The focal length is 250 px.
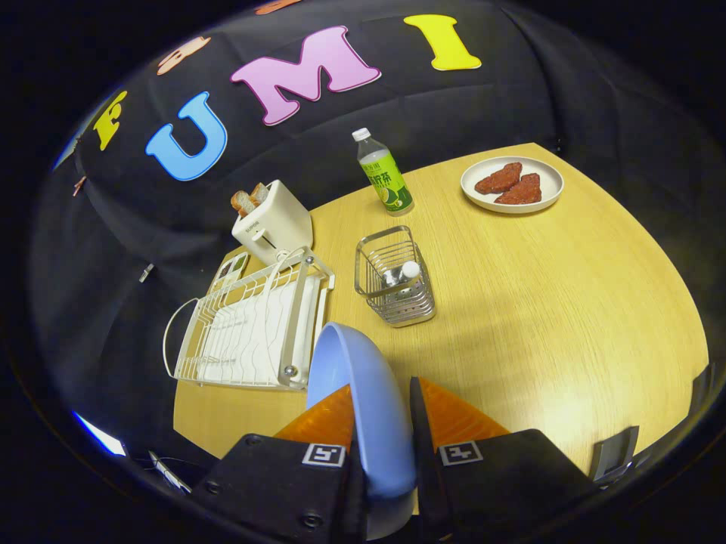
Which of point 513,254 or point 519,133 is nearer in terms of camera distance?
point 513,254

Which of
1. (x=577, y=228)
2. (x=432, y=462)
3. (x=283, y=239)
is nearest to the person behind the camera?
(x=432, y=462)

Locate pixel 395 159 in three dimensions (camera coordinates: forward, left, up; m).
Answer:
(0.644, -0.085, 0.377)

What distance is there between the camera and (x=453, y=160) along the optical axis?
0.557 meters

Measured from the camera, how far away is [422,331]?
0.299 metres

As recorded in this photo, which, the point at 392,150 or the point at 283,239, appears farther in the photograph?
the point at 392,150

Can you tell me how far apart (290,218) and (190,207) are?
0.538 m

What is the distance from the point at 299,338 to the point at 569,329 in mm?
378

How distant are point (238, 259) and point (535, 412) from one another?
819 mm

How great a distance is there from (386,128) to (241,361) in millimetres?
727

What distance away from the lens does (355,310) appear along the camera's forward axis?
0.380m

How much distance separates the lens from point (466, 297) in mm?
300

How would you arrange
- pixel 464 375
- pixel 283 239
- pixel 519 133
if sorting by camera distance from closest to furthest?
pixel 464 375, pixel 283 239, pixel 519 133

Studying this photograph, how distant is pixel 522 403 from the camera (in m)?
0.178

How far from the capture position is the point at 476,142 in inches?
23.41

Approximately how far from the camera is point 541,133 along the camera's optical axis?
54.1cm

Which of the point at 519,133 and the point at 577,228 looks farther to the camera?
the point at 519,133

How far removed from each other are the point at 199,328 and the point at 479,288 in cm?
72.3

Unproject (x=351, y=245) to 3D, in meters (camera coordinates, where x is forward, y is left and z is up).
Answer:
(0.500, 0.024, 0.062)

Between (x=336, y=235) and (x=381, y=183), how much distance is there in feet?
0.588

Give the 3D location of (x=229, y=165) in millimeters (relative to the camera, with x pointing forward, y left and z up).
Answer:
(613, 420, 373)

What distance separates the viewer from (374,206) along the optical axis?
0.559 metres

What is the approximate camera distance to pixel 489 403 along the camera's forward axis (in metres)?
0.198
